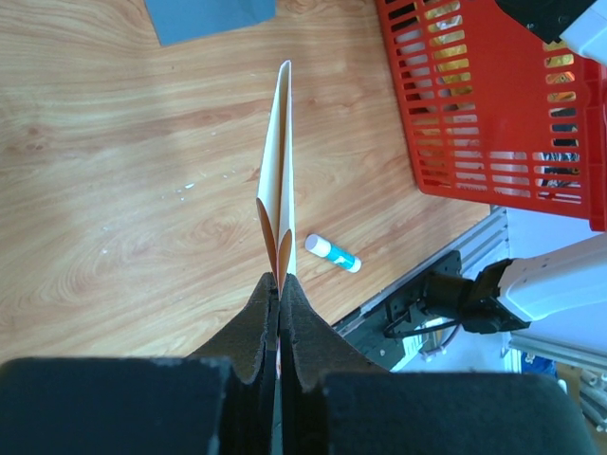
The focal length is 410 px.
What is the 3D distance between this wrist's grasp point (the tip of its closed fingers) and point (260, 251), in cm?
27.4

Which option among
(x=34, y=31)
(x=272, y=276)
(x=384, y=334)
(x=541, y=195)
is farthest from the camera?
(x=384, y=334)

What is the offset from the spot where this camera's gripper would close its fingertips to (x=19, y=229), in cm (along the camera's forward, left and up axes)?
(12.4, 18.8, 1.7)

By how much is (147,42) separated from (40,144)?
0.390 ft

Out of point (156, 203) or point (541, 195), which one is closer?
point (156, 203)

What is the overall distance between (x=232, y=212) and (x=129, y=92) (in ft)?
0.454

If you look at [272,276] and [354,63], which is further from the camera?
[354,63]

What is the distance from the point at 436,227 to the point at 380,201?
153 mm

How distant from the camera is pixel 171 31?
33.8cm

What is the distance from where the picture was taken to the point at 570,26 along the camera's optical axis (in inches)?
10.38

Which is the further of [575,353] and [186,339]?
[575,353]

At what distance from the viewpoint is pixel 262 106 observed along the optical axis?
0.409 meters

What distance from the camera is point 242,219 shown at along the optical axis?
401 millimetres

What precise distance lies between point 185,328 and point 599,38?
1.224ft

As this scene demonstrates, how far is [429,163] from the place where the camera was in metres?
0.564

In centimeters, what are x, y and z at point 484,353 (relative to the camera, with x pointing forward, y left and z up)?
(80.3, -34.7, -24.3)

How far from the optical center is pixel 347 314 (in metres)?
0.524

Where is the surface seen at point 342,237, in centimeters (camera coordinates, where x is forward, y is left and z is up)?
(50.5, -4.7, -1.2)

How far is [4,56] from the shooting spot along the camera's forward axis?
0.854ft

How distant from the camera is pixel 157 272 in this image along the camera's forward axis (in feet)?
1.131

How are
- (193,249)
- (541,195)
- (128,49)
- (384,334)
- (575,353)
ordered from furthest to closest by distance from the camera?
(575,353) → (384,334) → (541,195) → (193,249) → (128,49)

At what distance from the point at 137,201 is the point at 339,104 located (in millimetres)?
266

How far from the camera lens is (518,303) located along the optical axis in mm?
495

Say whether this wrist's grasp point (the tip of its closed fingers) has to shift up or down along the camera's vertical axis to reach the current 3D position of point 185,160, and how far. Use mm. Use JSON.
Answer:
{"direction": "up", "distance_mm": 78}

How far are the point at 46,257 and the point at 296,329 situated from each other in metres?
0.267

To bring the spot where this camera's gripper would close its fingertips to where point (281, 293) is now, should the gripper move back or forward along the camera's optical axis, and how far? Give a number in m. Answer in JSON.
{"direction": "back", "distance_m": 0.029}

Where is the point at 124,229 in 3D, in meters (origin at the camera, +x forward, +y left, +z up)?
(0.323, 0.144, -0.002)
